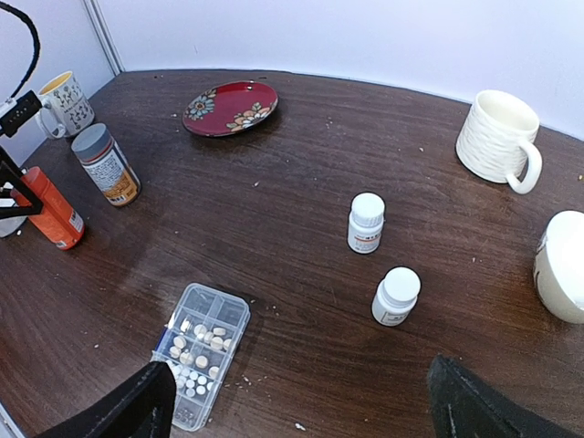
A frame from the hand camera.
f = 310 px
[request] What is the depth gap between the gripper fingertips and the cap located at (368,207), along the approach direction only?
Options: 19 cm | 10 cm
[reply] 19 cm
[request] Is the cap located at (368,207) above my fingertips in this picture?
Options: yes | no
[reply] yes
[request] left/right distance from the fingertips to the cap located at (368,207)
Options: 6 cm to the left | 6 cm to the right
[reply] 6 cm to the right
